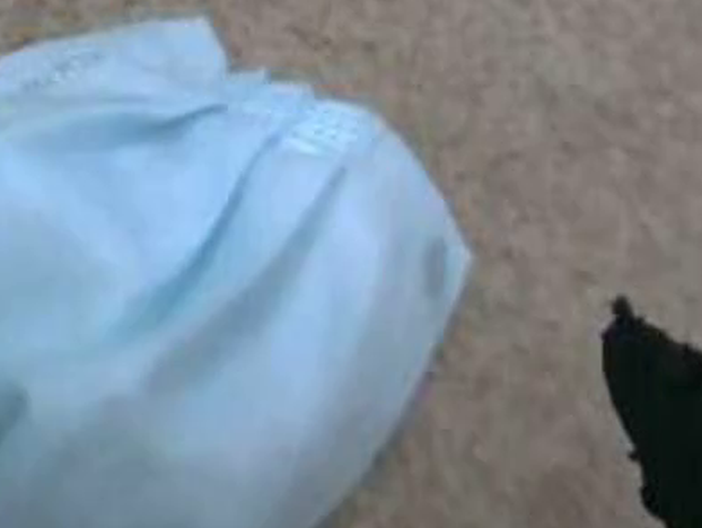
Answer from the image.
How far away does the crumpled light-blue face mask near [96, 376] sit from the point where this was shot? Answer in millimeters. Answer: 113 millimetres.
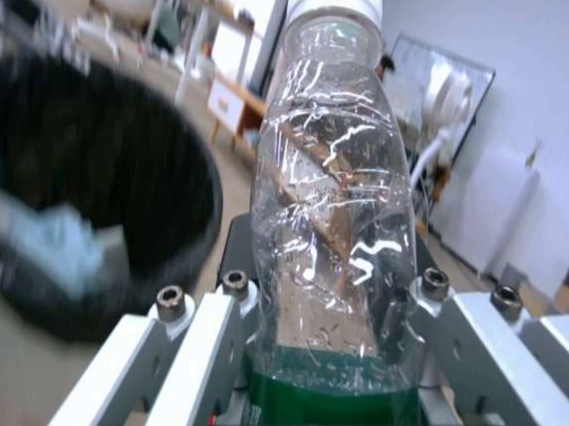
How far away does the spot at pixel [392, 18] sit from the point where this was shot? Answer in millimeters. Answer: 4988 millimetres.
